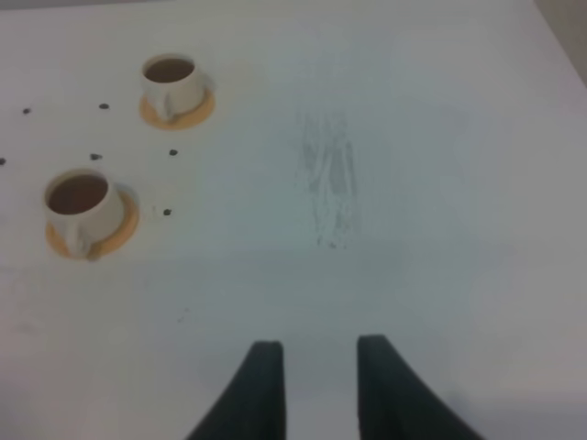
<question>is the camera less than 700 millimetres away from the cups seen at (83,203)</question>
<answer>Yes</answer>
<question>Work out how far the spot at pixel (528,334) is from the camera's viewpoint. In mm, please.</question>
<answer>331 millimetres</answer>
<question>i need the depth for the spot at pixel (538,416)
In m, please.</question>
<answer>0.109 metres</answer>
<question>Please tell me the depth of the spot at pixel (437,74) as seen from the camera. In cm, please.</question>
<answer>50.3 centimetres</answer>
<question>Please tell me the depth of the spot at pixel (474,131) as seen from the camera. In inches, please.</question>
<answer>17.7 inches</answer>
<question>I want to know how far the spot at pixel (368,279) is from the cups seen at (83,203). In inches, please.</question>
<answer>8.0 inches</answer>
